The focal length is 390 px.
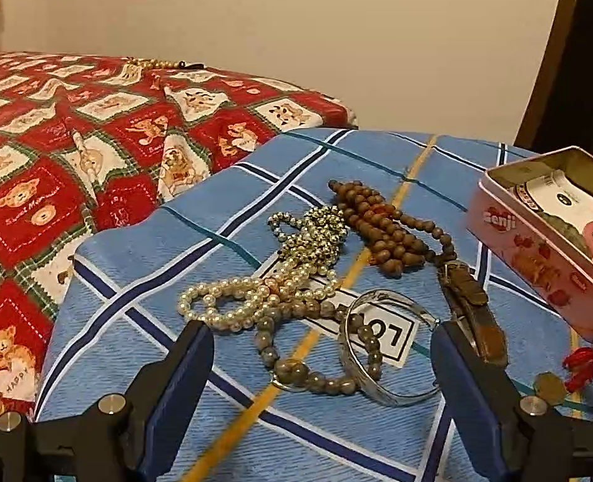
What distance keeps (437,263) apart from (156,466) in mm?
212

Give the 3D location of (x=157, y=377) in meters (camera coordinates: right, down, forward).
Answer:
(-0.034, 0.033, 0.085)

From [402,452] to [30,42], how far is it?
234.8 centimetres

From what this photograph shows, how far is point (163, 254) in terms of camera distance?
0.202 m

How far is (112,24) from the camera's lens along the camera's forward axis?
1488mm

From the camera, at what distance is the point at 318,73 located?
1.335m

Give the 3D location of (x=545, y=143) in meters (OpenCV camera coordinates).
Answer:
(1.858, -0.724, 2.378)

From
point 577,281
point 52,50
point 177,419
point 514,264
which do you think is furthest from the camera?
point 52,50

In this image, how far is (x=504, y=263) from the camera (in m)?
0.252

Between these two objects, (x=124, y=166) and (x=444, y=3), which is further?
(x=444, y=3)

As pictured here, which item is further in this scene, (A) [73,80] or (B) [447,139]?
(A) [73,80]

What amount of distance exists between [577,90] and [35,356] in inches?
123.02

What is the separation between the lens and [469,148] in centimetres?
37.8

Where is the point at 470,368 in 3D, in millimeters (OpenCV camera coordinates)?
(43, 32, 85)

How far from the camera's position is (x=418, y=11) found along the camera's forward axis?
106.9cm

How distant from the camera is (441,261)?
234mm

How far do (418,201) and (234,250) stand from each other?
15.5 cm

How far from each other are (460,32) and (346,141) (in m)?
1.057

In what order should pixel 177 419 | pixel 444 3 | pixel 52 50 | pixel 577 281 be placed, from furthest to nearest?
pixel 52 50 > pixel 444 3 > pixel 577 281 > pixel 177 419

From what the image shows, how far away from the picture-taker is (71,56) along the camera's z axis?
66.1 cm

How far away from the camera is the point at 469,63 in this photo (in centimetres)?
110.8

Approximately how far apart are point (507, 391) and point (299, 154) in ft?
0.872

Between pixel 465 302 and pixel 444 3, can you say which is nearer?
pixel 465 302
